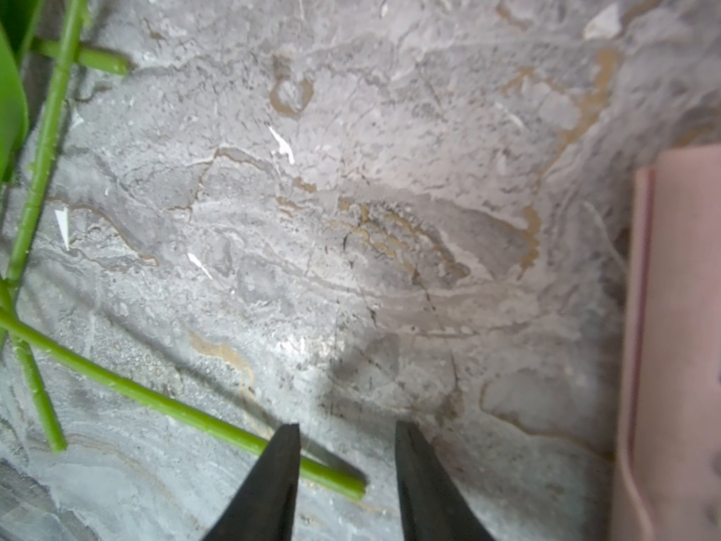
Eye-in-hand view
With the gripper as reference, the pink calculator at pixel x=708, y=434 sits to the right.
